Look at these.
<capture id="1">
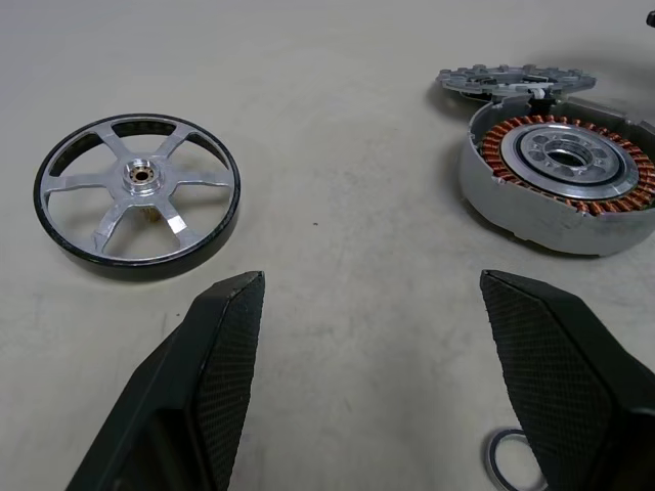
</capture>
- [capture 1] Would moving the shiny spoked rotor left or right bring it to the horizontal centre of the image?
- Right
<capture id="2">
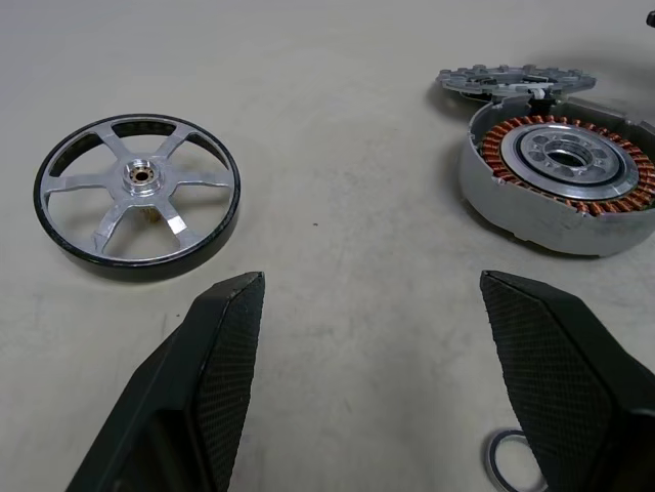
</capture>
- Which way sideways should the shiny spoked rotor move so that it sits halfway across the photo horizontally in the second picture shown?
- Right
